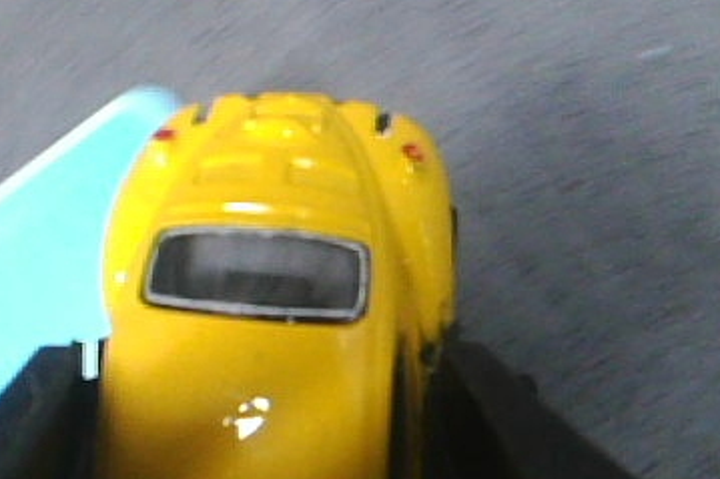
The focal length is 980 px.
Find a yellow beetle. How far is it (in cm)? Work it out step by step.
Pixel: (281, 241)
Edges: (103, 396), (419, 409)
Apparent span = √((419 − 103)² + (409 − 396)²) = 316 px
Actual span ≈ 3.7 cm
Distance from the camera = focal length × actual span / apparent span = 980 × 3.7 / 316 = 11.5 cm
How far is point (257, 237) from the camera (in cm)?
11.3
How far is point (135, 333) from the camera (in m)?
0.112
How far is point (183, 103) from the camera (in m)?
0.385
